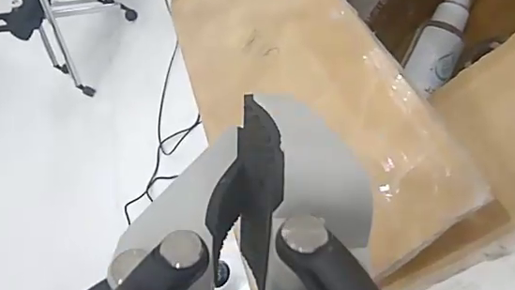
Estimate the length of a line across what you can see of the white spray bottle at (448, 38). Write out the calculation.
True size ≈ 3.4 cm
Edges: (423, 26), (463, 46)
Size in pixels = √((463 - 423)² + (46 - 26)²) = 45 px
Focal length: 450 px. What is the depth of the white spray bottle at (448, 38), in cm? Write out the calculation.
Depth = focal length · true size / size in pixels = 450 · 3.4 / 45 = 34.0 cm
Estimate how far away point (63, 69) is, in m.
2.532
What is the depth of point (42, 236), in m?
2.065
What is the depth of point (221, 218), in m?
0.101
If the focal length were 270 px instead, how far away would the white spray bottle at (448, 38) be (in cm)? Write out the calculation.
Depth = focal length · true size / size in pixels = 270 · 3.4 / 45 = 20.4 cm
